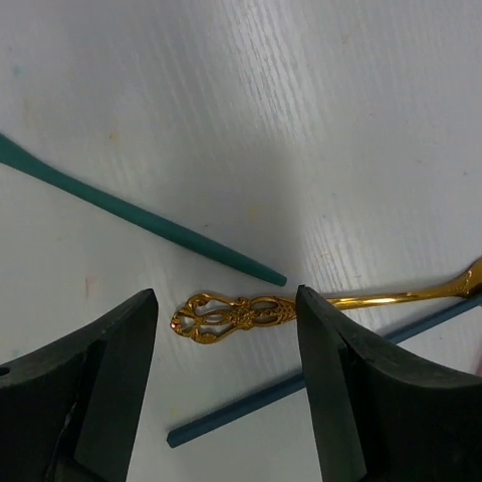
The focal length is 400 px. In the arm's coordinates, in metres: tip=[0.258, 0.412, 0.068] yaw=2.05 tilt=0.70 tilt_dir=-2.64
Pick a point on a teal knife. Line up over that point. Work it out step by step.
Teal knife: at (97, 196)
Going straight down, the gripper lands at: (230, 272)
Error right in the image ≈ -0.059 m
Error up in the image ≈ 0.035 m
Image right, in the arm's axes = (cos(yaw), sin(yaw)) = (cos(2.05), sin(2.05)) = (-0.461, 0.887)
Image up, in the arm's axes = (-sin(yaw), cos(yaw)) = (-0.887, -0.461)
Move = error right × image right + error up × image up = -0.059 × (-0.461, 0.887) + 0.035 × (-0.887, -0.461) = (-0.004, -0.068) m
Target = tip + move = (0.258, 0.412) + (-0.004, -0.068) = (0.254, 0.344) m
Distance to move = √((-0.004)² + (-0.068)²) = 0.068 m
Lined up before moving (within 0.02 m)? 0.068 ≥ 0.02, so no
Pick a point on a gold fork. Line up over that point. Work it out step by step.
Gold fork: at (369, 300)
Going straight down, the gripper lands at: (230, 272)
Error right in the image ≈ 0.064 m
Error up in the image ≈ -0.014 m
Image right, in the arm's axes = (cos(yaw), sin(yaw)) = (cos(2.05), sin(2.05)) = (-0.461, 0.887)
Image up, in the arm's axes = (-sin(yaw), cos(yaw)) = (-0.887, -0.461)
Move = error right × image right + error up × image up = 0.064 × (-0.461, 0.887) + (-0.014) × (-0.887, -0.461) = (-0.017, 0.063) m
Target = tip + move = (0.258, 0.412) + (-0.017, 0.063) = (0.241, 0.475) m
Distance to move = √((-0.017)² + 0.063²) = 0.065 m
Lined up before moving (within 0.02 m)? 0.065 ≥ 0.02, so no
